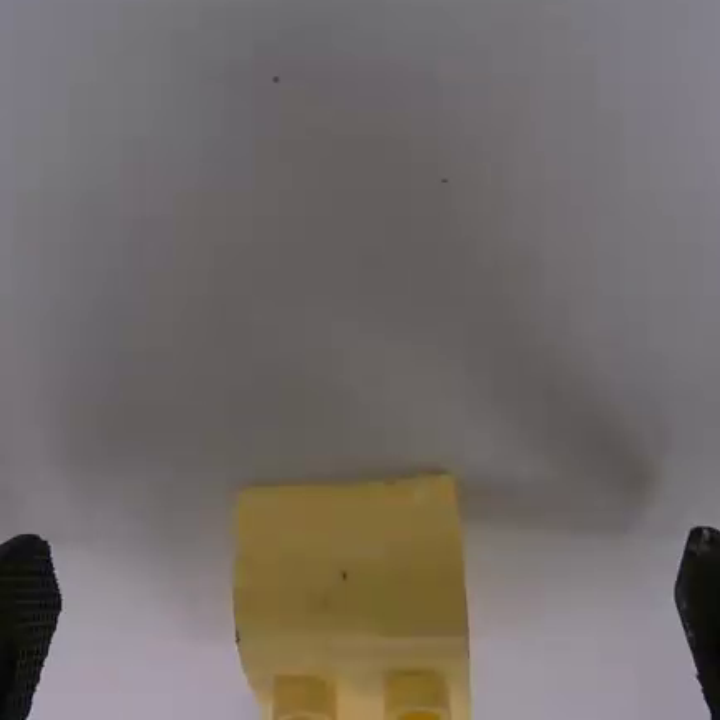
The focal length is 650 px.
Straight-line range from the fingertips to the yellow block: 0.007 m.
